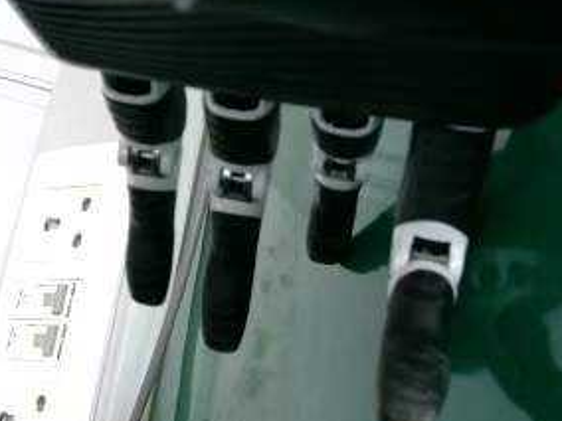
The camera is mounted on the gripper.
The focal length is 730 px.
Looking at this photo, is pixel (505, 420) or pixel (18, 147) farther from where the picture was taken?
Pixel (18, 147)
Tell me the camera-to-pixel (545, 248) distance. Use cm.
Roughly 15.1 centimeters
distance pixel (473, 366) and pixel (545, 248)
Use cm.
Roughly 3.2 centimeters
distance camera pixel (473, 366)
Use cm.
Roughly 16.1 centimeters
